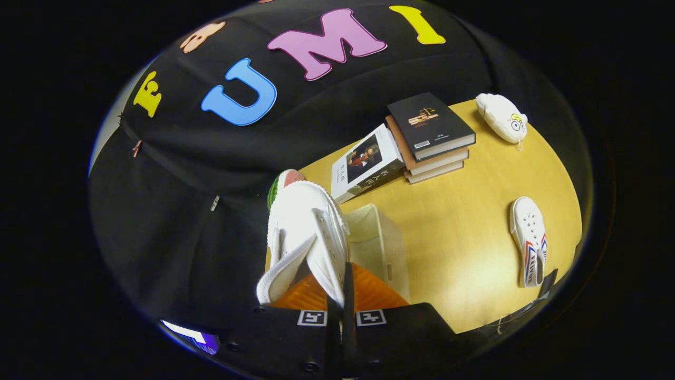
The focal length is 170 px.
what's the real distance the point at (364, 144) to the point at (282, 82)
~17.5 inches

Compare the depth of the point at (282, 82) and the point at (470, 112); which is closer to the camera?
the point at (470, 112)

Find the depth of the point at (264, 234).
~45.2 inches

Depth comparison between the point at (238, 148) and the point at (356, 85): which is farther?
the point at (238, 148)

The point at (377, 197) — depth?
~20.2 inches

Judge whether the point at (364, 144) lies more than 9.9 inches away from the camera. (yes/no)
yes

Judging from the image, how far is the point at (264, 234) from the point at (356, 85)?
~46.9 inches

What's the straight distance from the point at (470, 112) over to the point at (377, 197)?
~20.6 inches

